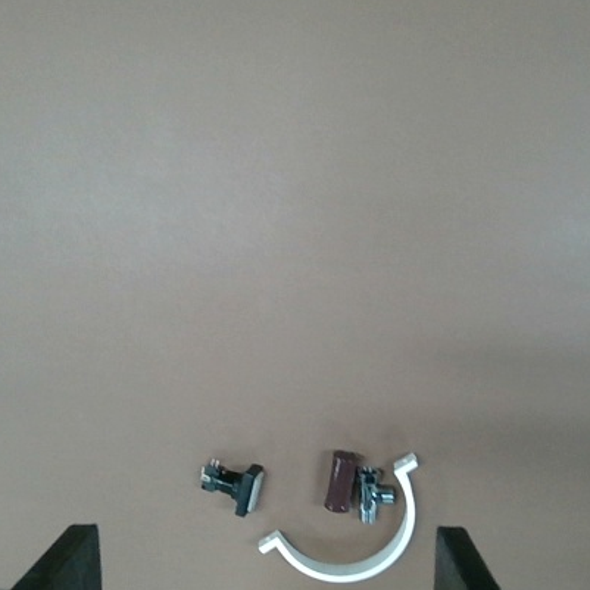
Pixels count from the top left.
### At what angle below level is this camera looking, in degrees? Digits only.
85

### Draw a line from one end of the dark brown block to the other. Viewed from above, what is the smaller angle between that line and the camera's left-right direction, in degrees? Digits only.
82

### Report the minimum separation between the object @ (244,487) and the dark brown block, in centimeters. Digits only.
7

